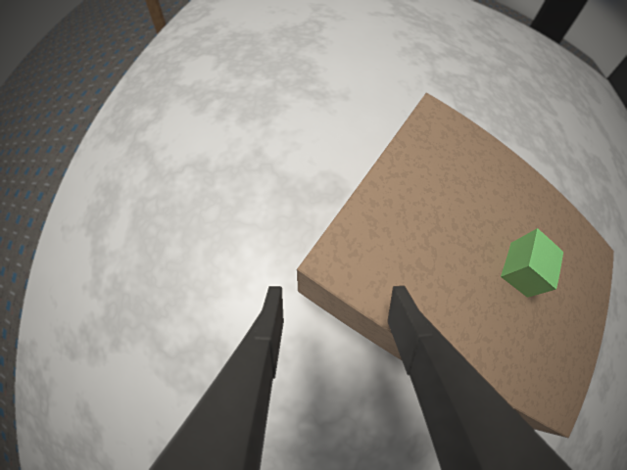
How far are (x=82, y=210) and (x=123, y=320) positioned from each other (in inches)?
4.91

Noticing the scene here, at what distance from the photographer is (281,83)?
0.899 feet

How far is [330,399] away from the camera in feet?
0.57

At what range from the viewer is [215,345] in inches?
7.24

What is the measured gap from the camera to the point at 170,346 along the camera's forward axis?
18.1 centimetres

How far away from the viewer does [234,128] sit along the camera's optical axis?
249 millimetres

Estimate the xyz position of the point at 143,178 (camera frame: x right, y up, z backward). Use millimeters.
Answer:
(-159, 53, -227)

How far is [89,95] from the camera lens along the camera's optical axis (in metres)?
1.44

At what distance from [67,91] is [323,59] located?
254.4 centimetres

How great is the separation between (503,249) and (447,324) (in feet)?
0.20

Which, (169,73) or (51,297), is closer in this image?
(51,297)

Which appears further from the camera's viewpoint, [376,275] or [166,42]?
[166,42]

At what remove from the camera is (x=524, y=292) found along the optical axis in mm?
129

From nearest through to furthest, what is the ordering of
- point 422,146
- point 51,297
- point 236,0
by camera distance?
point 422,146 < point 51,297 < point 236,0

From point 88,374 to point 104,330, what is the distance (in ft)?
0.15

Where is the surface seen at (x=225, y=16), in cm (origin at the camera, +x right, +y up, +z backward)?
(-13.7, 34.2, -33.4)

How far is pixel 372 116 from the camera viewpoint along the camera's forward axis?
10.35 inches
